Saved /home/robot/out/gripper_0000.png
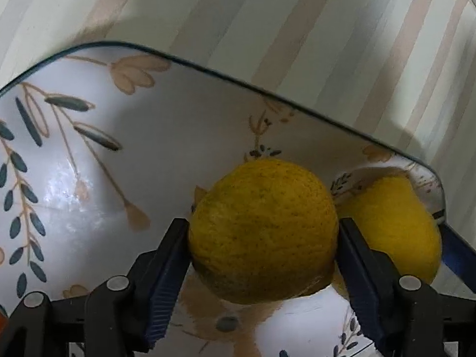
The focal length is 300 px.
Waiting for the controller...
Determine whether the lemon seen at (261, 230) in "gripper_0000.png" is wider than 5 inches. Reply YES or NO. NO
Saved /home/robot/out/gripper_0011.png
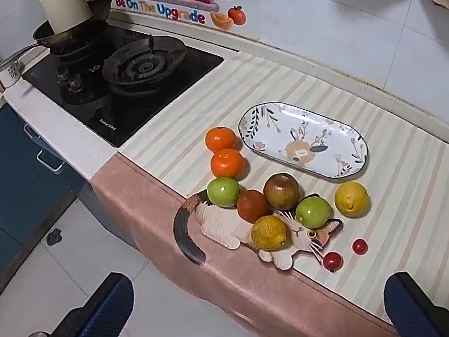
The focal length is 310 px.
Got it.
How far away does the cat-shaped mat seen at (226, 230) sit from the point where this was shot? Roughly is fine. 21 inches
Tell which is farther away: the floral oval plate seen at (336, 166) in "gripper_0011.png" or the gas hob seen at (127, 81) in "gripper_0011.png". The gas hob
